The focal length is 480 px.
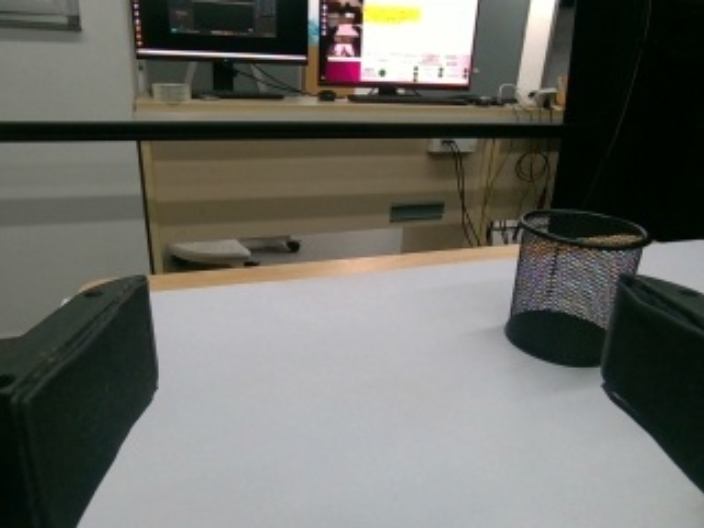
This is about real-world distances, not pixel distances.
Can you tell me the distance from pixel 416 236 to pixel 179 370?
1.89 metres

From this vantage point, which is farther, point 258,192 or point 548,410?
point 258,192

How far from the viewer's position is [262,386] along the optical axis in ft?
1.04

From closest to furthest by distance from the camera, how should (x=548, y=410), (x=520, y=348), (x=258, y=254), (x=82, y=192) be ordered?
(x=548, y=410) → (x=520, y=348) → (x=82, y=192) → (x=258, y=254)

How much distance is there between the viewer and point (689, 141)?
4.752 ft

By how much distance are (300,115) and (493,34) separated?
408.3 cm

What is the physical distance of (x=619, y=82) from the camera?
1407 mm

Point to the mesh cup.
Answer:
(575,284)

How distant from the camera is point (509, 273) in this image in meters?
0.53

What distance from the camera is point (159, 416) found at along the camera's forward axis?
281mm

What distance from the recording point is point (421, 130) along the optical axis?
1.27 meters

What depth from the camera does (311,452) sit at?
263 mm

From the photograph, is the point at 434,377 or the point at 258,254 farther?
the point at 258,254

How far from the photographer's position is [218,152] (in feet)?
4.60

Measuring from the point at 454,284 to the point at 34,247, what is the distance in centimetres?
127.0

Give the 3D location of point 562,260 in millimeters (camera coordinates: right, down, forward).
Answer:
(146, -2, 340)

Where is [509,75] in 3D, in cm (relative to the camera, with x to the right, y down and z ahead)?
(161.3, -194.2, 499.6)

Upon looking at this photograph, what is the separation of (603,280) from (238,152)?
4.100 ft
